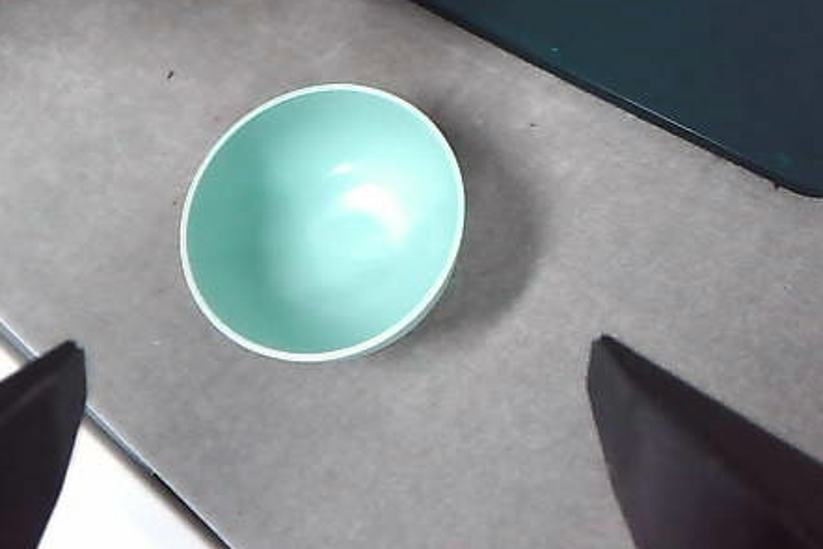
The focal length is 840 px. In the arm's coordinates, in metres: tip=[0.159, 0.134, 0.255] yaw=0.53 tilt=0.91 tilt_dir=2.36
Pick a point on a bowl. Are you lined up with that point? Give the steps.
Bowl: pixel (323, 220)
Going straight down, the gripper lands at: (526, 527)
Error right in the image ≈ -0.080 m
Error up in the image ≈ 0.133 m
Image right, in the arm's axes = (cos(yaw), sin(yaw)) = (cos(0.53), sin(0.53)) = (0.863, 0.506)
Image up, in the arm's axes = (-sin(yaw), cos(yaw)) = (-0.506, 0.863)
Move = error right × image right + error up × image up = -0.080 × (0.863, 0.506) + 0.133 × (-0.506, 0.863) = (-0.136, 0.074) m
Goal = tip + move = (0.159, 0.134) + (-0.136, 0.074) = (0.023, 0.208) m
Distance to move = √((-0.136)² + 0.074²) = 0.155 m
Lined up (within 0.02 m)? 0.155 ≥ 0.02, so no
